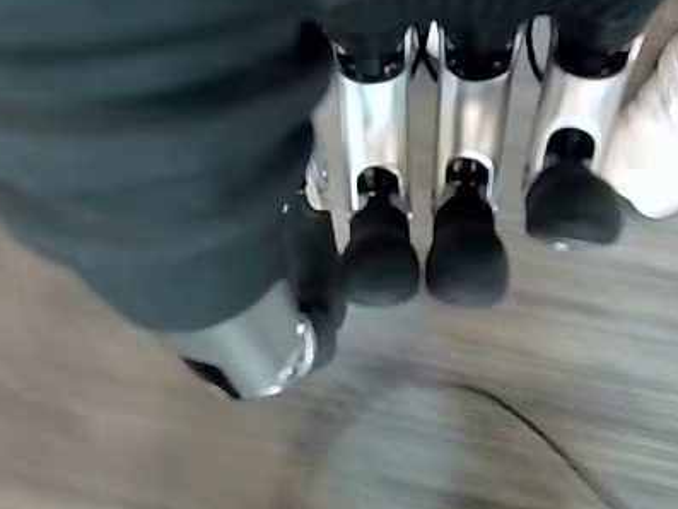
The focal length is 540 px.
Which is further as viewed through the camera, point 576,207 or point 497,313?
point 497,313

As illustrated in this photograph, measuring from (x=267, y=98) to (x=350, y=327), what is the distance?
15.44 inches

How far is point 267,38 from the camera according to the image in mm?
79

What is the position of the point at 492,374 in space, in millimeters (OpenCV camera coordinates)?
(133, 104, 449)

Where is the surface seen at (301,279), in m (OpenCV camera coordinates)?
(-0.012, 0.008, 0.176)

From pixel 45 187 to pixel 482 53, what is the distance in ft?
0.318

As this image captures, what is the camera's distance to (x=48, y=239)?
108mm

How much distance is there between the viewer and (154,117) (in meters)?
0.085

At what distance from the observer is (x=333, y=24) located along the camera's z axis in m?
0.078

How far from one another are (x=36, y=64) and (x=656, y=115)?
527 millimetres

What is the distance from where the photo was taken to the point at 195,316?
12.0 cm

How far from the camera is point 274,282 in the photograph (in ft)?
0.418

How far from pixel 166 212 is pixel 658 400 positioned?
0.474m

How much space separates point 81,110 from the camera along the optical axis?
3.38 inches

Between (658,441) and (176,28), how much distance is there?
492 millimetres

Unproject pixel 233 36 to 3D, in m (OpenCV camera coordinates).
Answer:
(-0.014, -0.030, 0.077)

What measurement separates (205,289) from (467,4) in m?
0.072

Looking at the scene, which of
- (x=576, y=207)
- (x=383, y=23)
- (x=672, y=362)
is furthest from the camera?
(x=672, y=362)

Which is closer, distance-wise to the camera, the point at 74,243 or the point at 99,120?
the point at 99,120

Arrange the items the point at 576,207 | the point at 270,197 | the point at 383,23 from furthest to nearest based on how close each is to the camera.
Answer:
the point at 576,207 > the point at 270,197 > the point at 383,23

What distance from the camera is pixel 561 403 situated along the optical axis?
0.439m

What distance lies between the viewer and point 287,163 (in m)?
0.098

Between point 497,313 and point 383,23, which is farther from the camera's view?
point 497,313
